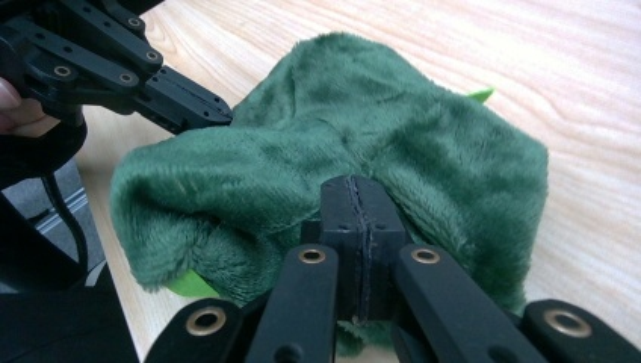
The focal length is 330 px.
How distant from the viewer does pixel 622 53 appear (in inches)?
7.60

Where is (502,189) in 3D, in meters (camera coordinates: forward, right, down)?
(0.100, 0.056, 0.003)

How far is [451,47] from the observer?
23.4cm

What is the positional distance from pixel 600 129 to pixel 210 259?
199mm

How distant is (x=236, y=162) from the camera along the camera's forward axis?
4.37 inches

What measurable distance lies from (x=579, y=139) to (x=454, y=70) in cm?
8.6

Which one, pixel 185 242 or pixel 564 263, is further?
pixel 564 263

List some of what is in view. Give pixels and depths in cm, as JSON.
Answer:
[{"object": "bright green scrap", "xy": [188, 286], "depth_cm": 11.4}]

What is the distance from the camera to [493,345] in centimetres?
4.7

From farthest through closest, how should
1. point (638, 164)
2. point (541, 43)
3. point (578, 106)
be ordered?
point (541, 43), point (578, 106), point (638, 164)

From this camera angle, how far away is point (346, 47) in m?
0.167

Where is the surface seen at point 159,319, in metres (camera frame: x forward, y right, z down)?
(0.173, -0.085, 0.073)

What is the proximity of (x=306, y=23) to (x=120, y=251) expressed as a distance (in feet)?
0.795

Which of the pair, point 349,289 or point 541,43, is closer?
point 349,289

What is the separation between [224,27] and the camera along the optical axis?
34.1 centimetres

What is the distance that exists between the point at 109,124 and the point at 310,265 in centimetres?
30.2

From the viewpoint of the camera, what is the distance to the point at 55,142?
20.8cm

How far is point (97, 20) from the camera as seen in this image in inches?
5.88
